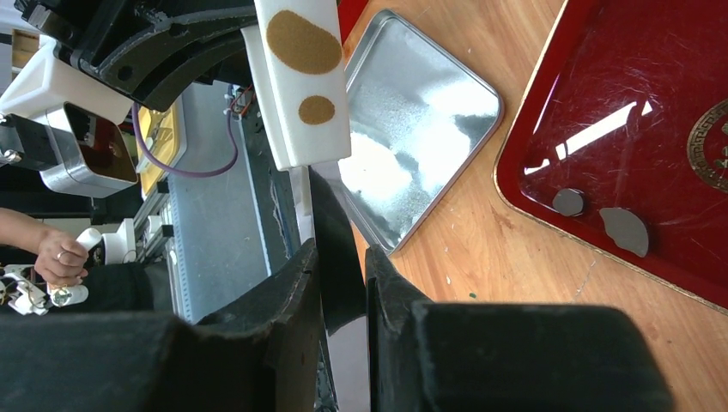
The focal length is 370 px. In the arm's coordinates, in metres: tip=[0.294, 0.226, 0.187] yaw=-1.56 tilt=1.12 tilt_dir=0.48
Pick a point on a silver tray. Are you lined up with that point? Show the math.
Silver tray: at (426, 111)
Spot straight below the gripper: (345, 248)
Offset right in the picture: about -0.079 m (as if seen from straight overhead; perspective puts the point's pixel right of the landing spot)
Offset up in the picture: about 0.112 m
Picture right, in the arm's axes = (cos(yaw), sin(yaw)) = (cos(-1.56), sin(-1.56)) = (0.011, -1.000)
Picture up, in the arm's axes = (-sin(yaw), cos(yaw)) = (1.000, 0.011)
Move = offset right * picture right + offset up * picture up = -0.079 * (0.011, -1.000) + 0.112 * (1.000, 0.011) = (0.111, 0.080) m
Goal = tip + move = (0.294, 0.226) + (0.111, 0.080) = (0.405, 0.306) m
Distance to move = sqrt(0.111^2 + 0.080^2) = 0.137 m
Lined up (within 0.02 m)? 0.137 >= 0.02, so no
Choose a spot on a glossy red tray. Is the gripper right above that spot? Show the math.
Glossy red tray: at (617, 136)
Spot straight below the gripper: (345, 248)
Offset right in the picture: about 0.067 m
Offset up in the picture: about 0.062 m
Picture right, in the arm's axes = (cos(yaw), sin(yaw)) = (cos(-1.56), sin(-1.56)) = (0.011, -1.000)
Picture up, in the arm's axes = (-sin(yaw), cos(yaw)) = (1.000, 0.011)
Move = offset right * picture right + offset up * picture up = 0.067 * (0.011, -1.000) + 0.062 * (1.000, 0.011) = (0.063, -0.066) m
Goal = tip + move = (0.294, 0.226) + (0.063, -0.066) = (0.357, 0.160) m
Distance to move = sqrt(0.063^2 + (-0.066)^2) = 0.091 m
Lined up (within 0.02 m)? 0.091 >= 0.02, so no
